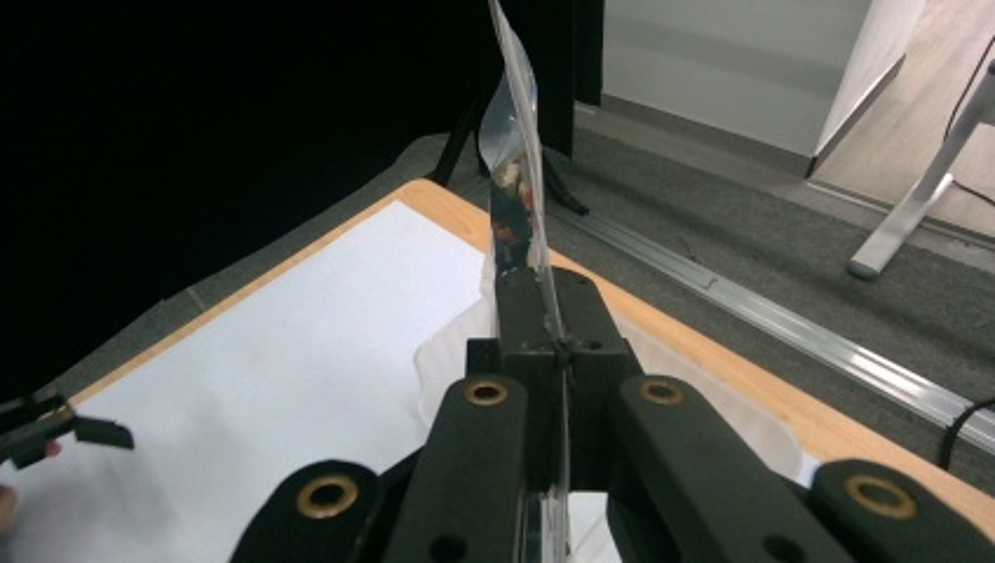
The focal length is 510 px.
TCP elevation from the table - 310 millimetres
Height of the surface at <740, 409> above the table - 92 millimetres
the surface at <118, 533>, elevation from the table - 0 millimetres
